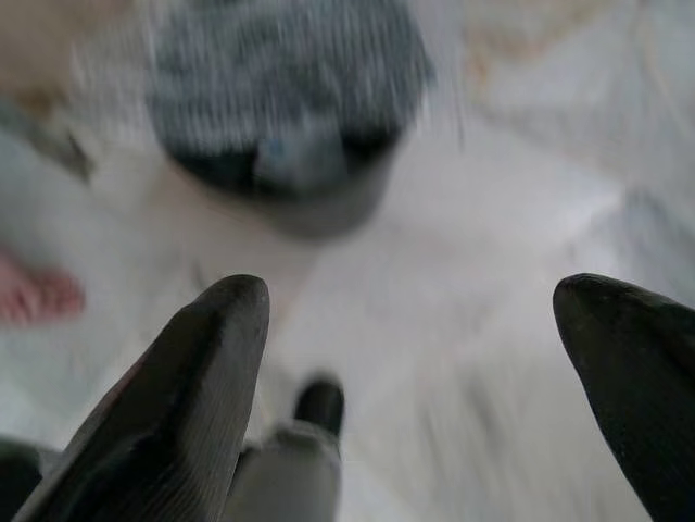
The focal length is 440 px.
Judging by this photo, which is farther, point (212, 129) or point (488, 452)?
point (488, 452)

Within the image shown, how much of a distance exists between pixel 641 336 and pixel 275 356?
646 mm

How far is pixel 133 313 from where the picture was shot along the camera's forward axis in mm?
724

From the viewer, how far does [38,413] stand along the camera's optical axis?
685 mm

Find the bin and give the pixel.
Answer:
(326, 213)

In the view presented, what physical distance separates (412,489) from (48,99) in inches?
36.80

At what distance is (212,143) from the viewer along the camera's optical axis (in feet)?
1.574

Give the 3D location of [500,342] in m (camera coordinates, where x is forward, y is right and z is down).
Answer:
(0.667, 0.231, 0.127)

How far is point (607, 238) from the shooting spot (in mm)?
690

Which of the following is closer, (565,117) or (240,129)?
(240,129)

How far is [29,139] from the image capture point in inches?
33.28

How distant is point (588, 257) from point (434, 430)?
0.356 metres

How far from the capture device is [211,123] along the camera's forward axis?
18.73 inches

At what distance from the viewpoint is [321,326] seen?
68.5 centimetres

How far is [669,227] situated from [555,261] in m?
0.189

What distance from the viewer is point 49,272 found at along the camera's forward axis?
2.510 ft

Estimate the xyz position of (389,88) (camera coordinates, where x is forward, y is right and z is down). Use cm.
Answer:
(45.6, 4.4, -17.4)

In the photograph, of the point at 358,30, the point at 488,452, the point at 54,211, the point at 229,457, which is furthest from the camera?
the point at 54,211
